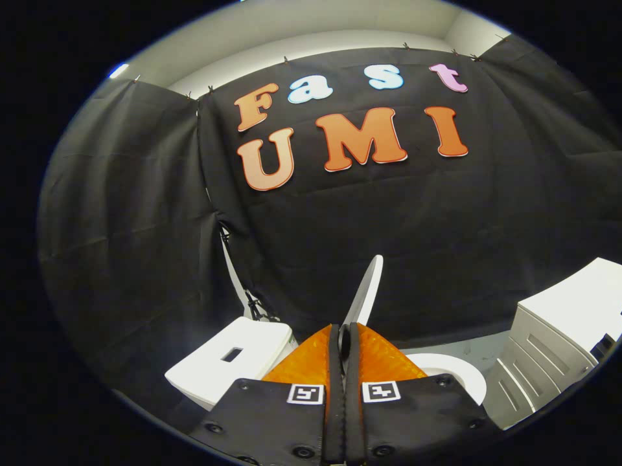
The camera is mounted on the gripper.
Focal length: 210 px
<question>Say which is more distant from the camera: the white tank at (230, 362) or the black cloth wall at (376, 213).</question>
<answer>the black cloth wall</answer>
